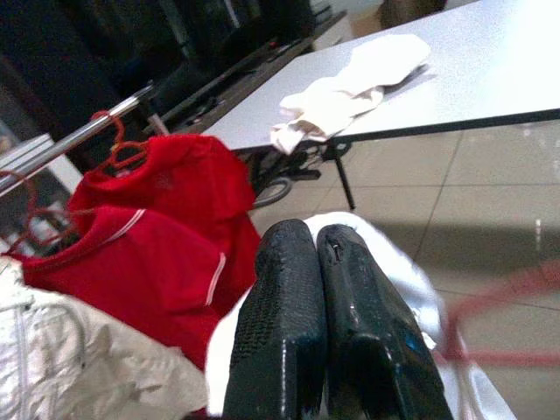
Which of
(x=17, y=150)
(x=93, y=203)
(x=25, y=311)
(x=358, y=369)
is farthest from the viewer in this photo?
(x=17, y=150)

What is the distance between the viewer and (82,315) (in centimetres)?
50.5

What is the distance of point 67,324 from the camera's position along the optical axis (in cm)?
49.6

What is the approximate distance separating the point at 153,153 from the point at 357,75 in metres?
0.417

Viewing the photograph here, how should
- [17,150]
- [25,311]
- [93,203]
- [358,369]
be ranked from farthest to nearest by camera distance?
[17,150], [93,203], [25,311], [358,369]

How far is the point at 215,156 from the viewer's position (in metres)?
0.715

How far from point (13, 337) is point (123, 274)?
180 millimetres

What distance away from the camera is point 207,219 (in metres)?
0.755

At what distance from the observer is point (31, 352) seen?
18.74 inches

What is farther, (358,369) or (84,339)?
(84,339)

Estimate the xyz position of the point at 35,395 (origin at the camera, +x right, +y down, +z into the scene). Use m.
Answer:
(-0.340, 0.252, 0.479)

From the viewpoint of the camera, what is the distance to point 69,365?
19.79 inches

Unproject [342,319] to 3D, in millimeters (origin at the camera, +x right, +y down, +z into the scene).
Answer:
(10, 19, 61)

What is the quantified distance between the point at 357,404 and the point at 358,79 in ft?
2.270

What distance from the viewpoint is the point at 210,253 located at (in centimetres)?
66.9

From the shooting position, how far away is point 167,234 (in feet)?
2.023

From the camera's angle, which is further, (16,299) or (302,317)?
(16,299)

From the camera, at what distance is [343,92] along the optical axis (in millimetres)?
680

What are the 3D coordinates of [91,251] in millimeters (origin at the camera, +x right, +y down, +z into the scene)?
(-330, 71, 600)

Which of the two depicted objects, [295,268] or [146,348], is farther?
[146,348]

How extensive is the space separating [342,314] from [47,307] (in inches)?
21.91

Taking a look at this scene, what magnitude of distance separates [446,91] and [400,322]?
63.5cm

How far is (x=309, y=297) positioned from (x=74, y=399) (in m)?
0.620
